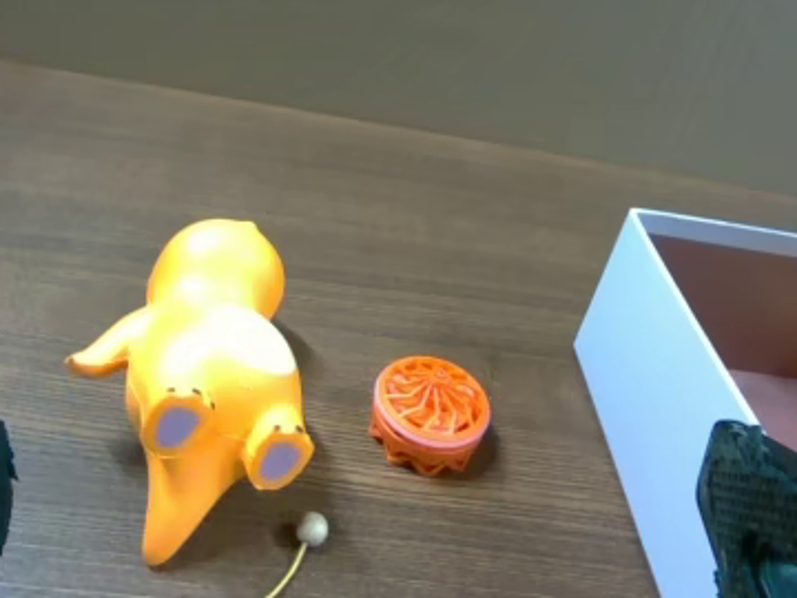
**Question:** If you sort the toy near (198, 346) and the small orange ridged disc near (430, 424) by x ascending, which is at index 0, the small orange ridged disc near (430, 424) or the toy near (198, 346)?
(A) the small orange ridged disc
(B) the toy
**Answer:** B

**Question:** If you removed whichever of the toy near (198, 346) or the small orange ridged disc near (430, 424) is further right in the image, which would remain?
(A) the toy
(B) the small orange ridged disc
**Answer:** A

